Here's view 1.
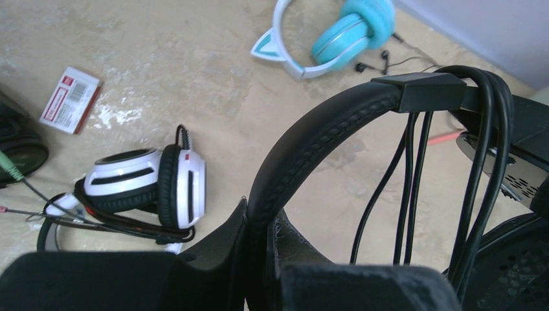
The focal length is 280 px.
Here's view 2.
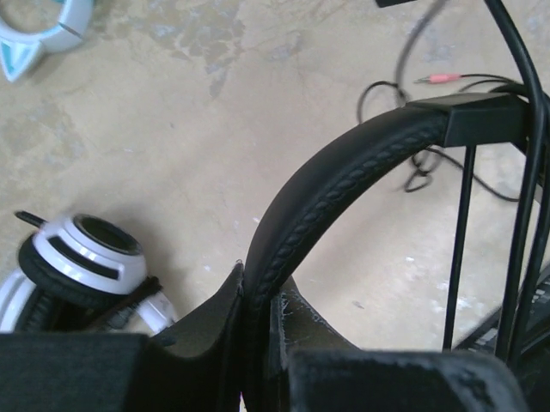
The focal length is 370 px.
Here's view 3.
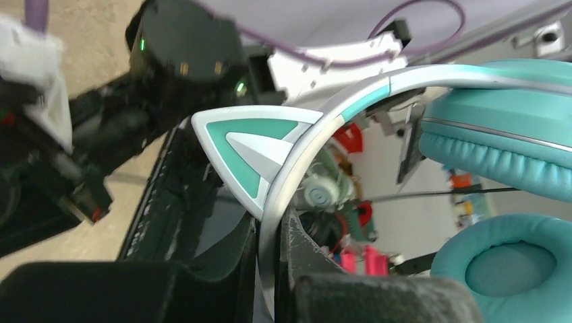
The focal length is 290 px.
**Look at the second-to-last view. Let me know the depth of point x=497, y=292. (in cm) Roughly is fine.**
I'd estimate 38 centimeters.

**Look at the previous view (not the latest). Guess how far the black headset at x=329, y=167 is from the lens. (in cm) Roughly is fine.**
9 centimeters, roughly.

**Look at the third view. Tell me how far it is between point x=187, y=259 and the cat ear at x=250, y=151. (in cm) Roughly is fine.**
Somewhere around 44 centimeters.

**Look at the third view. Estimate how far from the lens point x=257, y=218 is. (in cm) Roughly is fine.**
12 centimeters from the camera.

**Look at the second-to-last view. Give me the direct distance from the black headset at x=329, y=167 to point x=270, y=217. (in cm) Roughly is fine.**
About 2 centimeters, straight-line.

